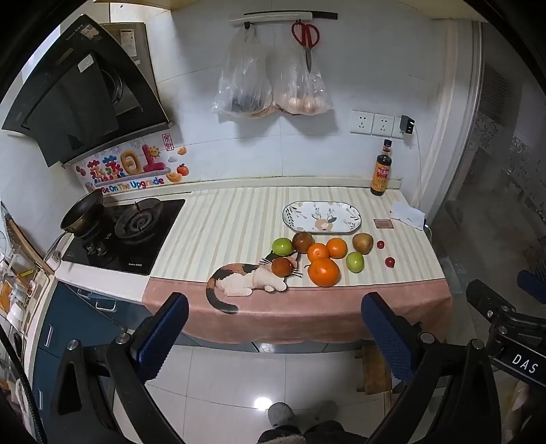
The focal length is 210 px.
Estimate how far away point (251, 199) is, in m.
0.840
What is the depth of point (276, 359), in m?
1.069
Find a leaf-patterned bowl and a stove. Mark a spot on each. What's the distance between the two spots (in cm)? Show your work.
Leaf-patterned bowl: at (328, 218), depth ~ 73.2 cm
Stove: at (126, 239), depth ~ 71.2 cm
Gap in the image plane ~ 81.4 cm
Depth gap = 73.2 - 71.2 = 2.0 cm
Total distance = sqrt(gap in the image plane**2 + depth gap**2) = sqrt(81.4**2 + 2.0**2) = 81.4 cm
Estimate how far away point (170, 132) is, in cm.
71.2
